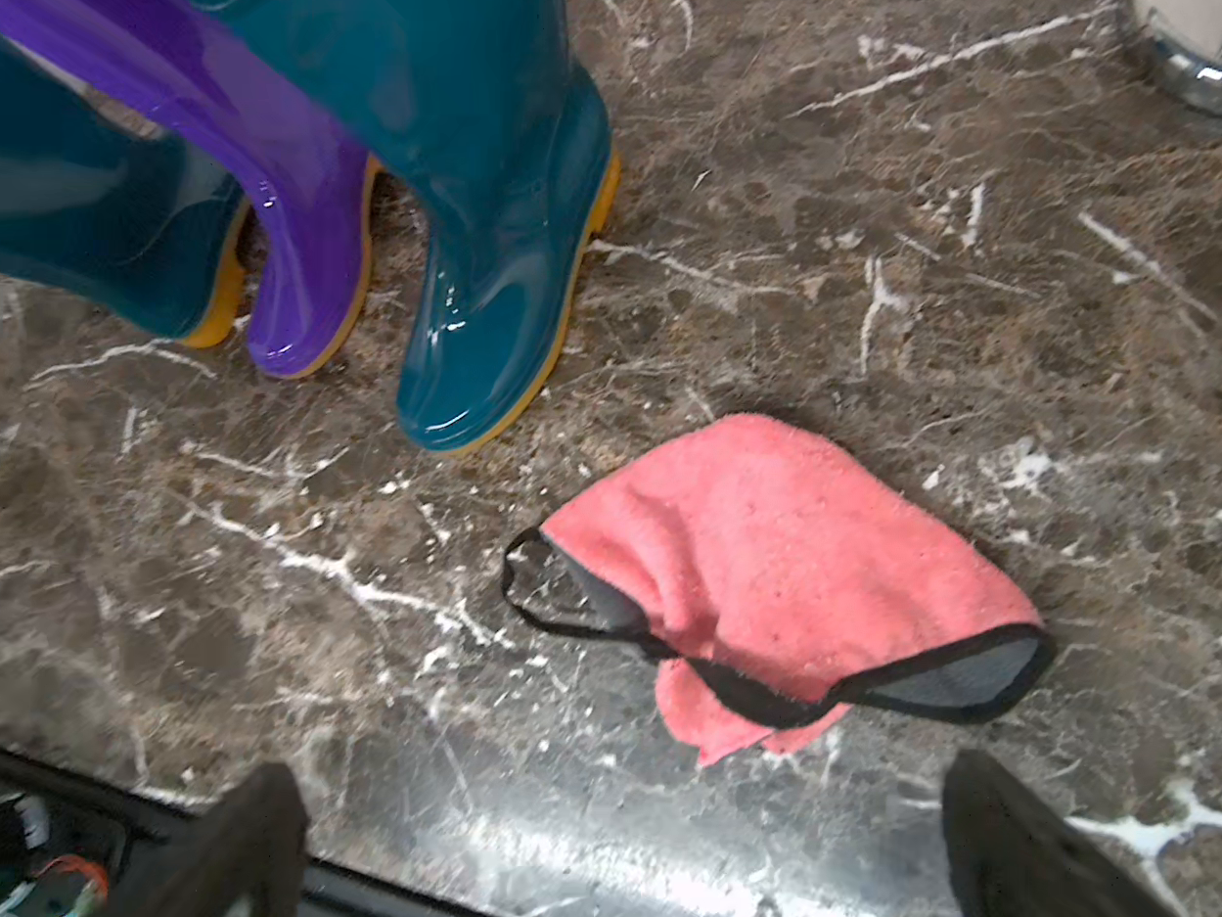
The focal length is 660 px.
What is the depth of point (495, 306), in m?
0.414
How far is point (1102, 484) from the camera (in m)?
0.337
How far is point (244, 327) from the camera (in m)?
0.547
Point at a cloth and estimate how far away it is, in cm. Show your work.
Location: (804, 597)
Endpoints: (673, 734), (881, 483)
Span in the image = sqrt((881 - 673)^2 + (734 - 483)^2) = 326 px
Actual span: about 16.5 cm
Depth = focal length * actual span / span in the image = 660 * 16.5 / 326 = 33.4 cm
